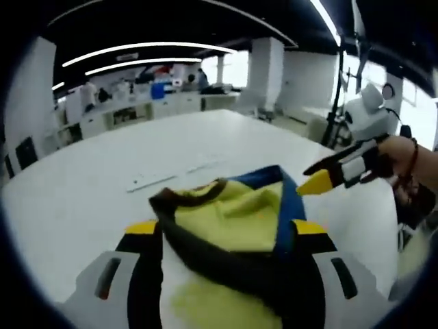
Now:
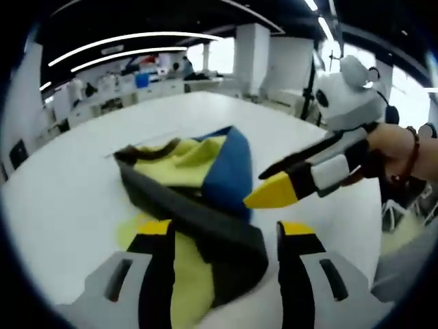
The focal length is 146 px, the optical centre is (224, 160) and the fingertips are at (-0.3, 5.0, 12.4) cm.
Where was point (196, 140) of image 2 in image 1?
[244, 183]
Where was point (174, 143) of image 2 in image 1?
[220, 186]
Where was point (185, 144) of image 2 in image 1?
[231, 188]
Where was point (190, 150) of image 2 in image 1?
[240, 196]
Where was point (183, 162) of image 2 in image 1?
[234, 212]
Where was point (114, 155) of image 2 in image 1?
[148, 201]
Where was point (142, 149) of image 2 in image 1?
[182, 193]
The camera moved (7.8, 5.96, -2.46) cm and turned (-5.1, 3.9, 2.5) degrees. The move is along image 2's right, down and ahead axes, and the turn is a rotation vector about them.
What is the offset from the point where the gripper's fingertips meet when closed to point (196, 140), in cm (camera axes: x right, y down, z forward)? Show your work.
Same point in image 1: (244, 183)
Lens distortion: small
With the camera's turn undone = (244, 183) rotated by (5.1, -3.9, -2.5) degrees = (234, 169)
Disparity in x = 234 - 196 = 38 px
Pixels from centre = 234 - 224 = 10 px
Depth = (focal length · move right - pixels from centre · move ahead) / disparity = (146 · 7.8 - 10 · (-2.46)) / 38 = (1138.8 - (-24.6)) / 38 = 1163.4 / 38 = 30.6 cm
Right of the camera = (x - centre x) · depth / focal length = (196 - 224) · 30.6 / 146 = -5.9 cm
Down from the camera = (y - centre y) · depth / focal length = (140 - 160) · 30.6 / 146 = -4.2 cm
From the fingertips = (right, down, depth) - fingertips = (-5.9, -4.2, 30.6) - (-0.3, 5.0, 12.4) = (-5.6, -9.2, 18.2) cm
Would closing now pinch that exact spot? no
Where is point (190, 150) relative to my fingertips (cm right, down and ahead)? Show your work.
Same point in image 1: (240, 196)
Lens distortion: small
With the camera's turn undone = (240, 196) rotated by (5.1, -3.9, -2.5) degrees = (231, 182)
Disparity in x = 231 - 190 = 41 px
Pixels from centre = 231 - 224 = 7 px
Depth = (focal length · move right - pixels from centre · move ahead) / disparity = (146 · 7.8 - 7 · (-2.46)) / 41 = (1138.8 - (-17.22)) / 41 = 1156.02 / 41 = 28.2 cm
Right of the camera ≈ -6.7 cm
Down from the camera ≈ -2.1 cm
From the fingertips = (right, down, depth) - fingertips = (-6.7, -2.1, 28.2) - (-0.3, 5.0, 12.4) = (-6.4, -7.1, 15.8) cm
Would closing now pinch that exact spot? no
